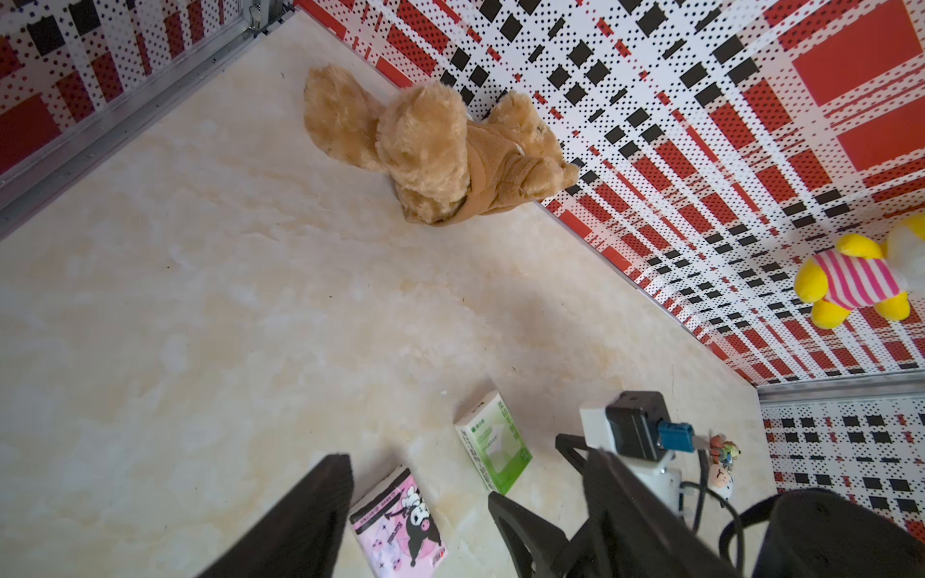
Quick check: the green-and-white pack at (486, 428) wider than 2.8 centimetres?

Yes.

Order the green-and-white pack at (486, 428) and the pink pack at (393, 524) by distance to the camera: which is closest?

The pink pack.

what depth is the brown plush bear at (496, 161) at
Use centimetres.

Roughly 32.9 centimetres from the viewpoint.

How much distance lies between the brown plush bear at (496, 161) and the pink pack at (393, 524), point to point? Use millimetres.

Just about 312 millimetres.

